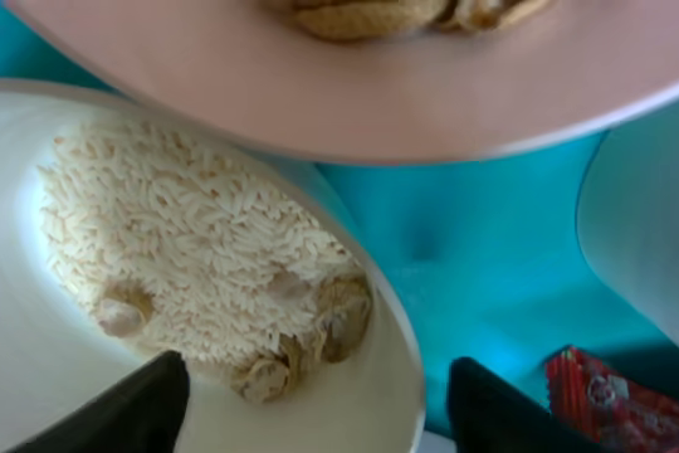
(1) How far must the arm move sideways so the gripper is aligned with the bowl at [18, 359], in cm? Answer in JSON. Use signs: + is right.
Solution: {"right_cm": -8.1}
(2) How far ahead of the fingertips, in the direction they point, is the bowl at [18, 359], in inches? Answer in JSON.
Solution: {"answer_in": 0.5}
